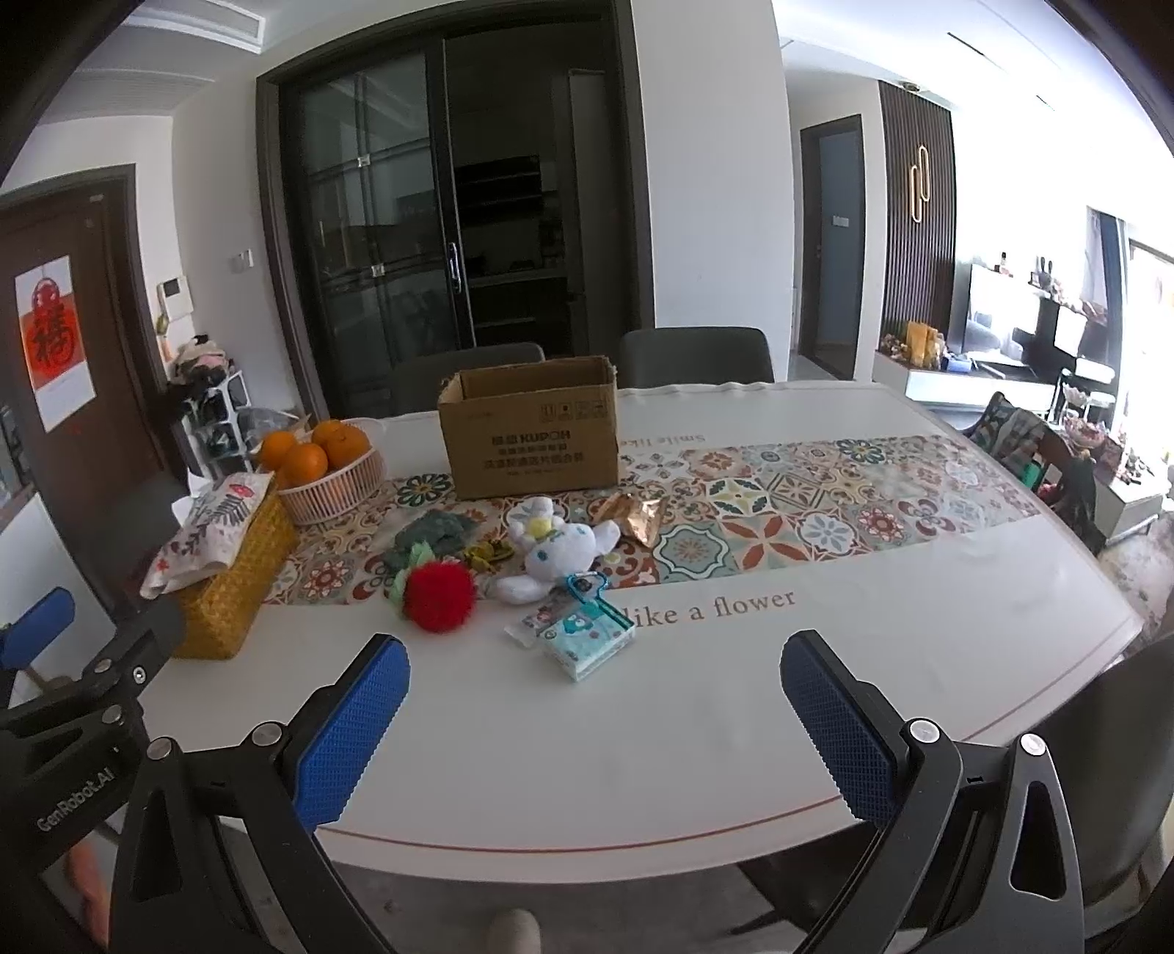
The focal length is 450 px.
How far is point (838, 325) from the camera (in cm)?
298.8
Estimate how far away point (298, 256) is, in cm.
141.6
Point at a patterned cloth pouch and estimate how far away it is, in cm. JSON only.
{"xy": [210, 538], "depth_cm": 35.5}
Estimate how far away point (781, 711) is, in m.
0.331
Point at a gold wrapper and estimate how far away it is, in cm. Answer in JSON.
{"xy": [637, 518], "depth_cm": 53.3}
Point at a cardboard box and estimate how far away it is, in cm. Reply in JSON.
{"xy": [523, 428], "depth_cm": 57.2}
